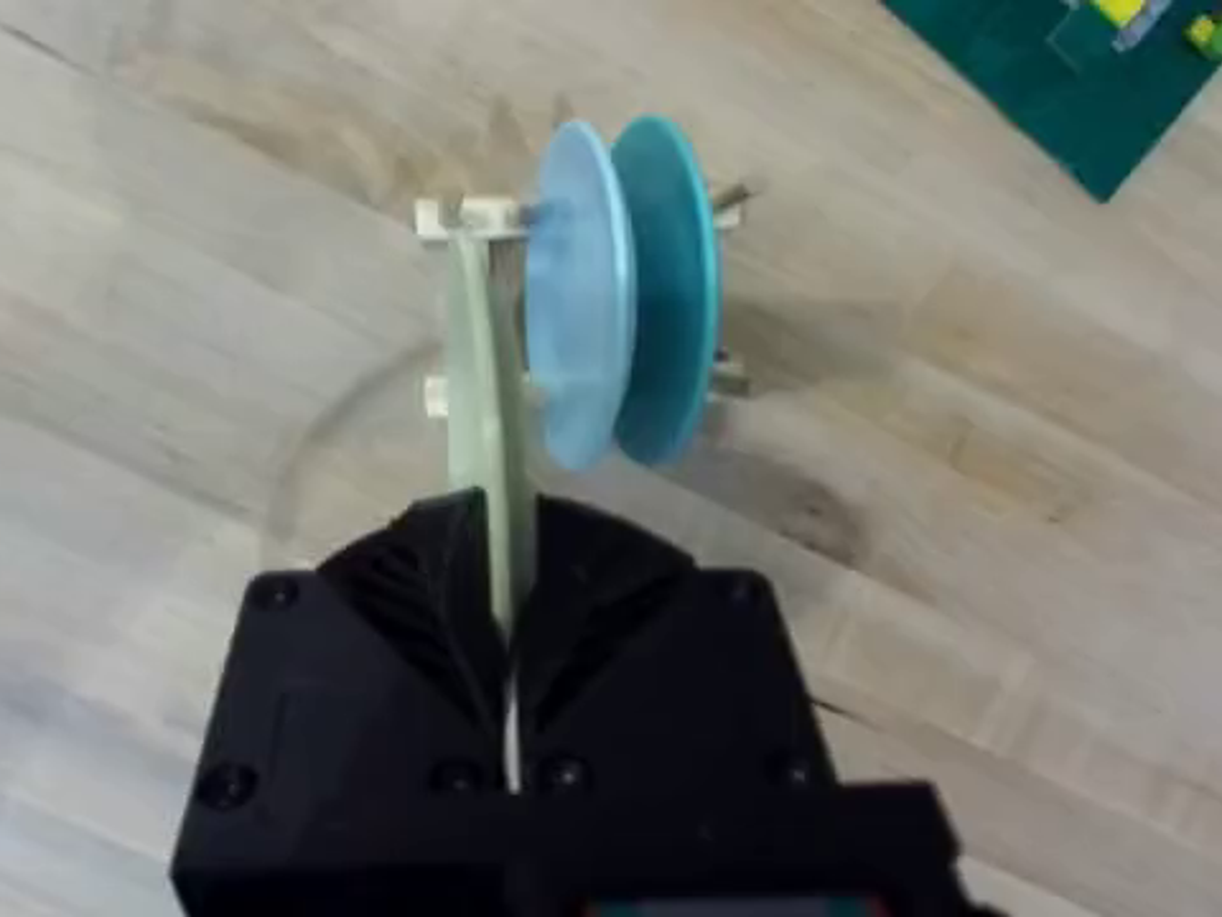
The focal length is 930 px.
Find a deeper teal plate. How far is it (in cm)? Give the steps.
Position in the image: (660, 177)
Endpoints: (666, 120), (669, 459)
Size in pixels = sqrt((669 - 666)^2 + (459 - 120)^2) = 339 px
Physical size: about 10.1 cm
Distance from the camera = focal length * physical size / size in pixels = 930 * 10.1 / 339 = 27.7 cm
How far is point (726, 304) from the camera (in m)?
0.380
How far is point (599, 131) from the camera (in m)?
0.370
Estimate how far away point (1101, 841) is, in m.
0.414
